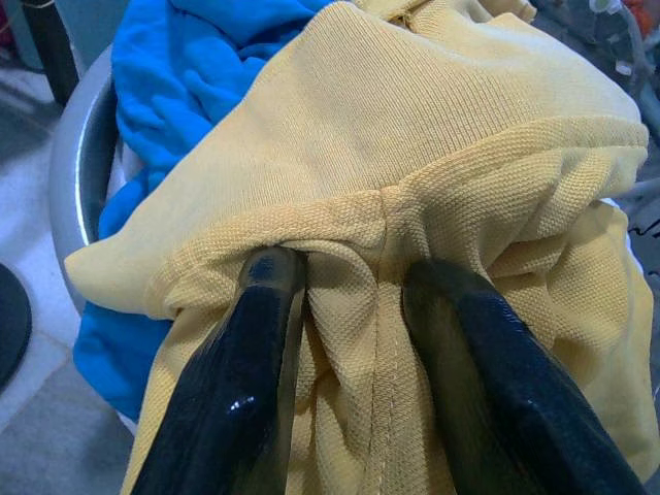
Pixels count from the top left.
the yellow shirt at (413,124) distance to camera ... 9.9cm
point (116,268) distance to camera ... 12.5cm
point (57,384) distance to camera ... 65.8cm
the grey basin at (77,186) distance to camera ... 17.6cm
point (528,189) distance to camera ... 8.7cm
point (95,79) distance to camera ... 19.9cm
